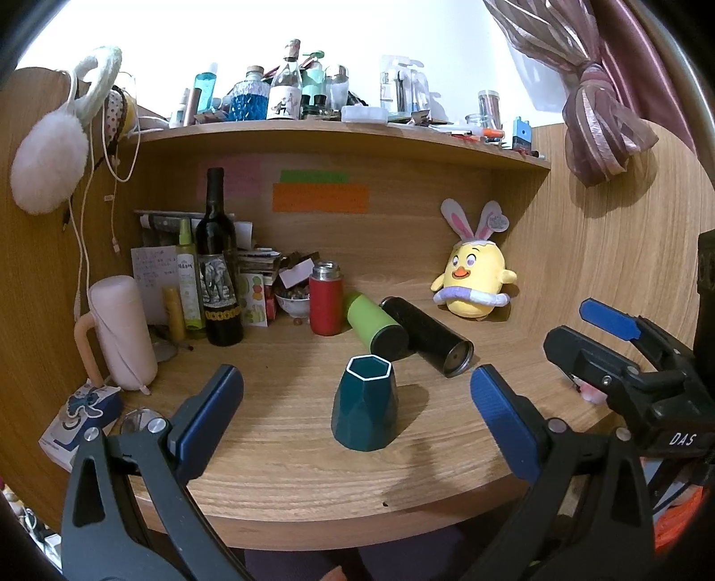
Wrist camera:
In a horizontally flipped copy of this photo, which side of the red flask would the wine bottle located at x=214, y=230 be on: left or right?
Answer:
right
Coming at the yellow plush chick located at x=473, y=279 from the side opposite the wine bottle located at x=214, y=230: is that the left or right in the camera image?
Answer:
right
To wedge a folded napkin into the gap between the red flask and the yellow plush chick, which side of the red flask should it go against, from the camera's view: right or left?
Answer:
right
